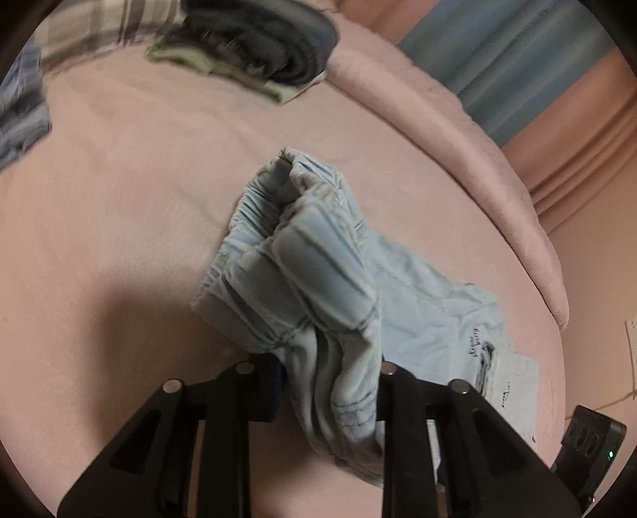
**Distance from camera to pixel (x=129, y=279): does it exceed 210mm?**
no

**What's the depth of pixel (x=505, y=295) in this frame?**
311mm

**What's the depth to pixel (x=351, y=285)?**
75mm

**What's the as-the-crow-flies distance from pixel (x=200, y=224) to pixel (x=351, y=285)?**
97mm

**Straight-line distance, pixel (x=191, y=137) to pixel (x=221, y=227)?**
87mm

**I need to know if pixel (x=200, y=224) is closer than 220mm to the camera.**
yes

